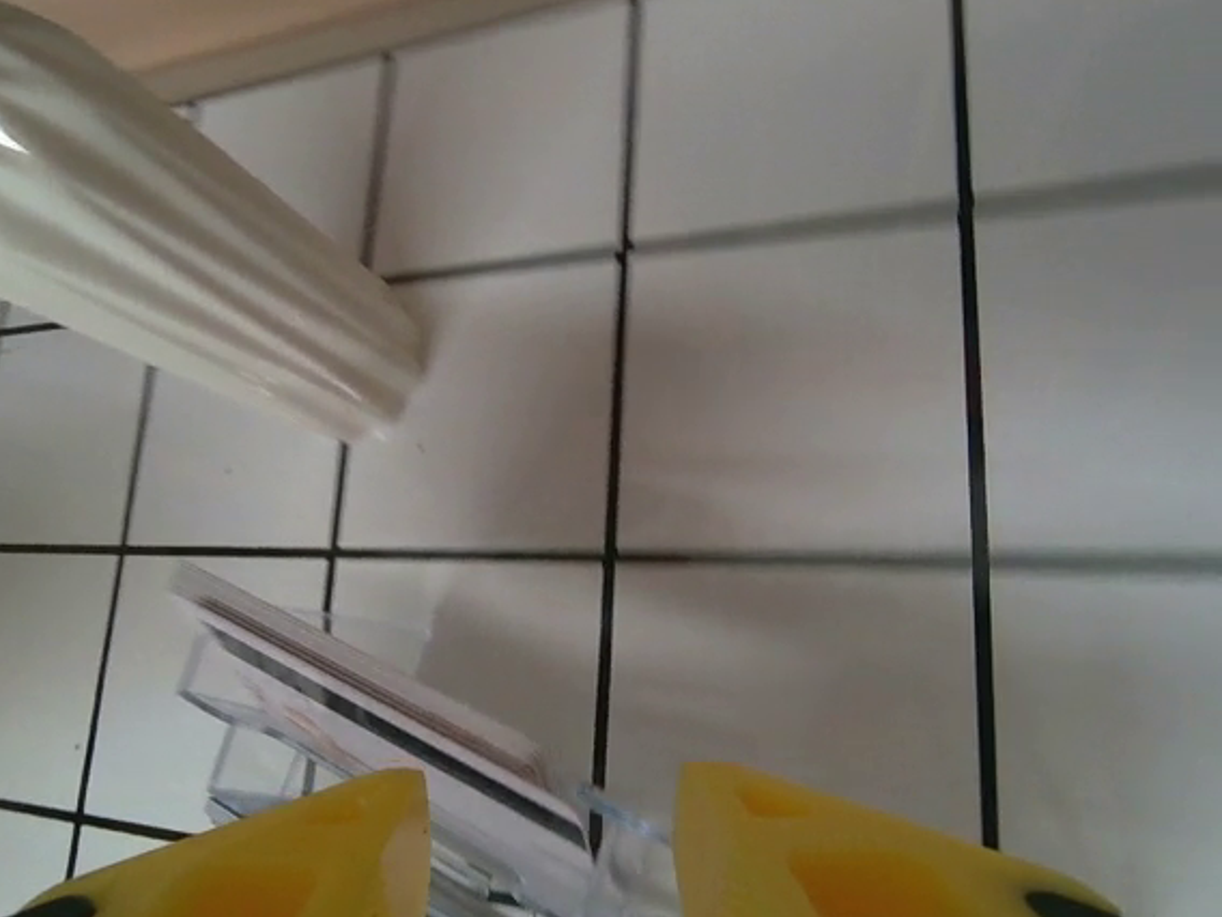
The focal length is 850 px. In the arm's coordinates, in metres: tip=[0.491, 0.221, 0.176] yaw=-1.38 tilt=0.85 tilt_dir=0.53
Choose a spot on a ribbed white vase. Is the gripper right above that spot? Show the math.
Ribbed white vase: pixel (5, 151)
Where the gripper would land: (751, 789)
Gap right in the image ≈ -0.104 m
Gap up in the image ≈ 0.116 m
Image right, in the arm's axes = (cos(yaw), sin(yaw)) = (cos(-1.38), sin(-1.38)) = (0.190, -0.982)
Image up, in the arm's axes = (-sin(yaw), cos(yaw)) = (0.982, 0.190)
Move = gap right * image right + gap up * image up = -0.104 * (0.190, -0.982) + 0.116 * (0.982, 0.190) = (0.094, 0.124) m
New position = tip + move = (0.491, 0.221) + (0.094, 0.124) = (0.585, 0.345) m
Length of the move = sqrt(0.094^2 + 0.124^2) = 0.156 m
Lined up (within 0.02 m)? 0.156 >= 0.02, so no
